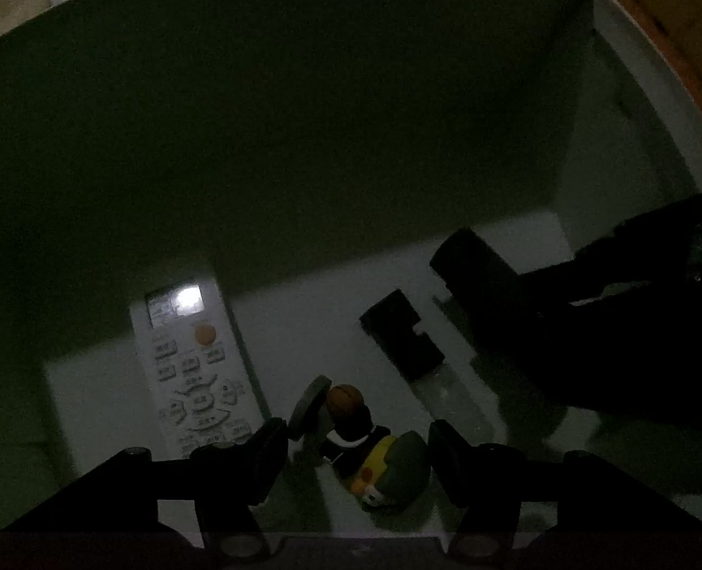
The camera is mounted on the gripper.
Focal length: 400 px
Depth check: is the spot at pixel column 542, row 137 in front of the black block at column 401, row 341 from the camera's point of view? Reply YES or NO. NO
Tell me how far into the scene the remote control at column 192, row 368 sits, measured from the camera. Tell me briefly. Roughly 7.0 inches from the viewpoint.
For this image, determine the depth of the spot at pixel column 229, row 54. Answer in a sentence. The depth is 6.5 inches.
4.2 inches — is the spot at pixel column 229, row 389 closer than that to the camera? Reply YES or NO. NO
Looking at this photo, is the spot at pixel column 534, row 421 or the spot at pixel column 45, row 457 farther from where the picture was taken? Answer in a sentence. My answer is the spot at pixel column 534, row 421.
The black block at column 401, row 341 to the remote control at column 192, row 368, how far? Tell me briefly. Around 4.2 inches, point to point.
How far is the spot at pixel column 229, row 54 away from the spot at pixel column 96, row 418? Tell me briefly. Somewhere around 7.8 inches.
